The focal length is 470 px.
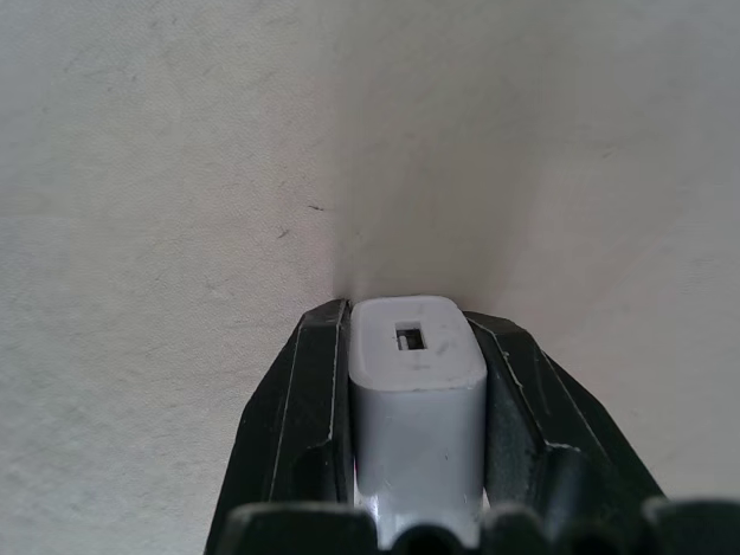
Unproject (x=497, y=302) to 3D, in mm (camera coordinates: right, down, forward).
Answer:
(27, 5, 100)

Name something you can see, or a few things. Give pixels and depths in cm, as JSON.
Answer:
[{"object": "white charger", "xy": [419, 388], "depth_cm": 7.2}]

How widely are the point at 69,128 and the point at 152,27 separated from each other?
2.5 cm

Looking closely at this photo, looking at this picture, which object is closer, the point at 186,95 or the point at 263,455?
the point at 263,455

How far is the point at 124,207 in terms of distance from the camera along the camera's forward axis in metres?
0.092

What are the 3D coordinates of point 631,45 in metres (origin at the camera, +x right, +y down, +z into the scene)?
(0.047, -0.042, 0.083)

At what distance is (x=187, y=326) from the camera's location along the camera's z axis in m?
0.101

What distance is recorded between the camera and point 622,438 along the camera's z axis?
0.063 m

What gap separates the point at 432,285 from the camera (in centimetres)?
9.9

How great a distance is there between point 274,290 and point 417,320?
0.105 ft

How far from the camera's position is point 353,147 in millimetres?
89

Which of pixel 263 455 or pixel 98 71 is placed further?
pixel 98 71

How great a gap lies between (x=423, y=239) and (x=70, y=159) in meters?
0.070

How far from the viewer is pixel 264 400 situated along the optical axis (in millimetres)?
67

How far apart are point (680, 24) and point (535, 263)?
0.049 metres

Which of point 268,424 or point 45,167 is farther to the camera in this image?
point 45,167

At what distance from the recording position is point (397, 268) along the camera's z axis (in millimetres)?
97

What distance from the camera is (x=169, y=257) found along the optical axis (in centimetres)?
9.6
